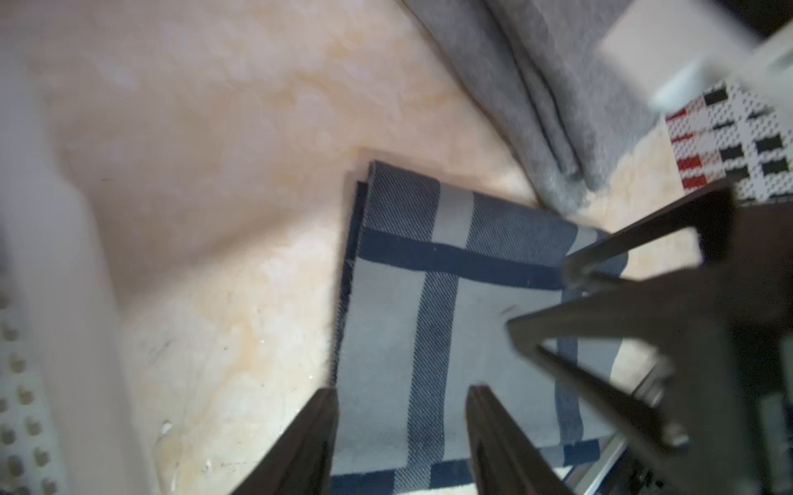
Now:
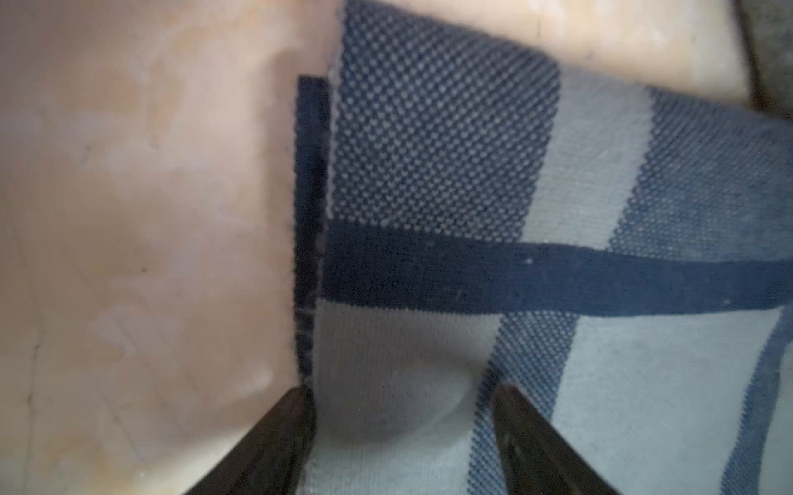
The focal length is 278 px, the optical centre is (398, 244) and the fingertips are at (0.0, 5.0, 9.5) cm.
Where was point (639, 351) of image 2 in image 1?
[486, 302]
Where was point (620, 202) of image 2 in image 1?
[467, 230]
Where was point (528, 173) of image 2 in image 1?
[431, 216]
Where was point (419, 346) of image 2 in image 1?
[393, 282]
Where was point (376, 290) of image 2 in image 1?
[379, 255]
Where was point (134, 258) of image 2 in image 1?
[282, 240]
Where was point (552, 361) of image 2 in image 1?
[449, 298]
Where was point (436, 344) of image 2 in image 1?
[400, 282]
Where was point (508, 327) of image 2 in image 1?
[429, 278]
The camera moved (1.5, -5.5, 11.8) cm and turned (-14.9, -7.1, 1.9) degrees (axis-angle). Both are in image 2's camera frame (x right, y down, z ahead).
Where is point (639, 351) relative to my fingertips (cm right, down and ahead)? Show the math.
Same point in image 1: (486, 302)
Lens distortion: small
Corrected for the turn = (486, 302) rotated by (14.9, 7.1, -1.9) degrees = (524, 226)
Disparity in y = 226 - 351 = -125 px
Pixels from centre = 226 - 244 = -18 px
Depth = (focal length × move down - pixels from centre × move ahead) / disparity = (278 × (-5.5) - (-18) × 11.8) / (-125) = (-1529 - (-212.4)) / (-125) = -1316.6 / (-125) = 10.5 cm
Right of the camera ≈ 9.1 cm
Down from the camera ≈ 3.8 cm
Offset = (right, down, depth) - fingertips = (9.1, 3.8, 10.5) - (0.0, 5.0, 9.5) = (9.1, -1.2, 1.0) cm
Between the fingers? no
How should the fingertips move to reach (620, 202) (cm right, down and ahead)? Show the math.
Same point in image 1: (467, 230)
Lens distortion: small
Corrected for the turn = (467, 230) rotated by (14.9, 7.1, -1.9) degrees = (508, 149)
Disparity in x = 508 - 620 = -112 px
Pixels from centre = 508 - 398 = 110 px
Depth = (focal length × move right - pixels from centre × move ahead) / disparity = (278 × 1.5 - 110 × 11.8) / (-112) = (417 - 1298) / (-112) = -881 / (-112) = 7.9 cm
Right of the camera = (x - centre x) × depth / focal length = (620 - 398) × 7.9 / 278 = 6.3 cm
Down from the camera = (y - centre y) × depth / focal length = (202 - 244) × 7.9 / 278 = -1.2 cm
Offset = (right, down, depth) - fingertips = (6.3, -1.2, 7.9) - (0.0, 5.0, 9.5) = (6.3, -6.2, -1.6) cm
Between the fingers? no
